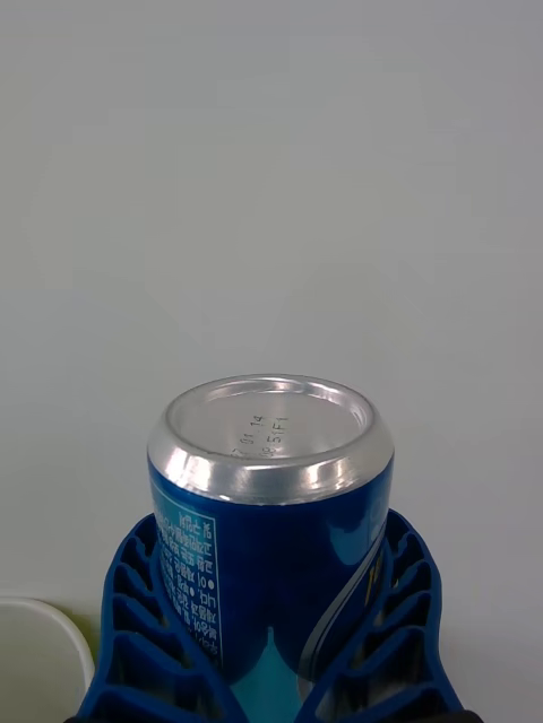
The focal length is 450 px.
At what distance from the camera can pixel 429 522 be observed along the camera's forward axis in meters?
0.246

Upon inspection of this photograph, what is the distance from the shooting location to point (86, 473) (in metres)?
0.276

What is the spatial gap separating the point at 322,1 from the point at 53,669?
1.368ft

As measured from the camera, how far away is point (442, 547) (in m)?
0.249

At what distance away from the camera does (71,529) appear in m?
0.288

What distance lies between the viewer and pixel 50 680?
298 millimetres

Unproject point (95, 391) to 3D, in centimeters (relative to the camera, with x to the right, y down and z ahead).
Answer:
(-10.1, 1.6, 26.1)

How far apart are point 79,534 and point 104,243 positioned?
187 mm

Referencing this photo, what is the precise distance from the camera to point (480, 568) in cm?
24.9

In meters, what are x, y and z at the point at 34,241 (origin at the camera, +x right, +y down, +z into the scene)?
(-0.133, -0.071, 0.252)

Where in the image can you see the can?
[268,530]

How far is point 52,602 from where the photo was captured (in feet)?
1.034

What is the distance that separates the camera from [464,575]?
25.2 cm

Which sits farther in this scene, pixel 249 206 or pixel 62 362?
pixel 62 362

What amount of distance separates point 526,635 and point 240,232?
28.3cm

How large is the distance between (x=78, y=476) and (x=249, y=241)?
0.179 m

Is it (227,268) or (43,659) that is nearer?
(227,268)
